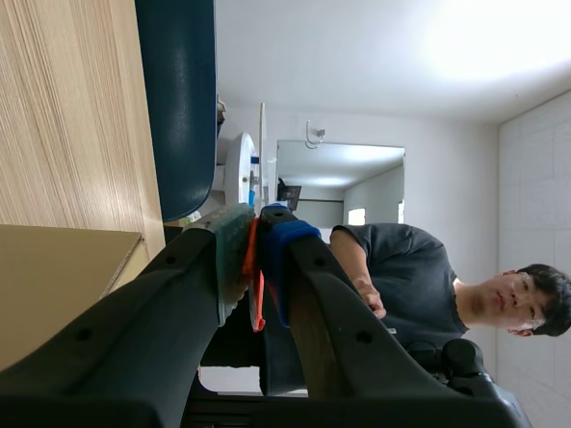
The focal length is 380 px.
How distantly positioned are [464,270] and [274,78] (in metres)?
1.891

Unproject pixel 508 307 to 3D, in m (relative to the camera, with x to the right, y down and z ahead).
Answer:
(0.601, 0.251, 0.996)

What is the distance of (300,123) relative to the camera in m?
2.745

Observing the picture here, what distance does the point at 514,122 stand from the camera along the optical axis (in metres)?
2.553

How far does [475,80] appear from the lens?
6.766 ft

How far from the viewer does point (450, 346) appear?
99.4 centimetres

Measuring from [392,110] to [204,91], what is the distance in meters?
2.281

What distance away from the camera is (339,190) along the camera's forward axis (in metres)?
3.601

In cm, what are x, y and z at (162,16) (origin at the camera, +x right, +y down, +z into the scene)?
(-15.6, -25.0, 47.2)

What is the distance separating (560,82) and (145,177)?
2.367m

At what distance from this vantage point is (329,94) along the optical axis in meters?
2.402

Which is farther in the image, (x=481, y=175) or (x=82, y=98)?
(x=481, y=175)

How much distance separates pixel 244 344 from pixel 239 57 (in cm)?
149.1

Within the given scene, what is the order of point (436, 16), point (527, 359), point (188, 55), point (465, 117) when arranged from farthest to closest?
1. point (465, 117)
2. point (527, 359)
3. point (436, 16)
4. point (188, 55)

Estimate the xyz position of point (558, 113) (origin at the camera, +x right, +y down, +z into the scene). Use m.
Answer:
(1.619, -0.596, 2.171)

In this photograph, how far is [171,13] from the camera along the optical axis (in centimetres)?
47.8

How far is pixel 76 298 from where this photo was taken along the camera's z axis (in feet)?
0.508

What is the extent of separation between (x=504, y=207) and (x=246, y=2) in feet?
7.267

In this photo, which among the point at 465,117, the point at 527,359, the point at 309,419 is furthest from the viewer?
the point at 465,117

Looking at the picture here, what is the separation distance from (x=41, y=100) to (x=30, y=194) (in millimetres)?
68

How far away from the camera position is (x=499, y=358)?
8.590ft

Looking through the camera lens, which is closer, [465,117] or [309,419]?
[309,419]

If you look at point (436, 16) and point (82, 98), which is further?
point (436, 16)
